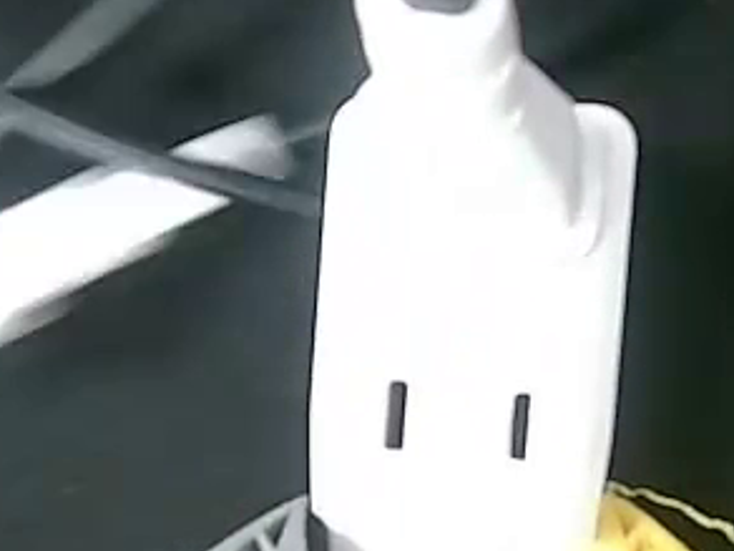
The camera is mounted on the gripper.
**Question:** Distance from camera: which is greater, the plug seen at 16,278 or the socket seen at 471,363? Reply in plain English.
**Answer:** Comparing the plug seen at 16,278 with the socket seen at 471,363, the object at greater depth is the plug.

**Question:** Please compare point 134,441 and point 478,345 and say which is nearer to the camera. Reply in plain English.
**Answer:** Of point 134,441 and point 478,345, the one in front from the camera's view is point 478,345.

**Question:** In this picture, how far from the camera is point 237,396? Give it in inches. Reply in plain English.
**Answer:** Seen from the camera, point 237,396 lies at a depth of 5.6 in.

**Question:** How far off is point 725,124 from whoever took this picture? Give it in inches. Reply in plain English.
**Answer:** The range from the camera to point 725,124 is 5.1 in.

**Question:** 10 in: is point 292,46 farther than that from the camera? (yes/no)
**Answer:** No

